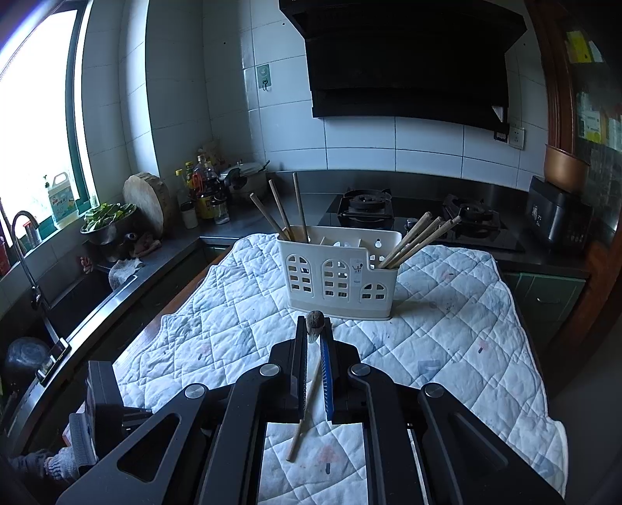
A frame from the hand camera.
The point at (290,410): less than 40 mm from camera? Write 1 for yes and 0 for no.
0
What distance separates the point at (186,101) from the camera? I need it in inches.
Maybe 35.3 in.
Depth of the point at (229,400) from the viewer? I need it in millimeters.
Close to 63 mm.
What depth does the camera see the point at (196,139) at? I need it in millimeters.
1043 mm, roughly.
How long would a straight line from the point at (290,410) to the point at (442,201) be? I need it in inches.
Roughly 45.4 in.
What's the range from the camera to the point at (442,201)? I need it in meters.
It's roughly 0.971 m from the lens.
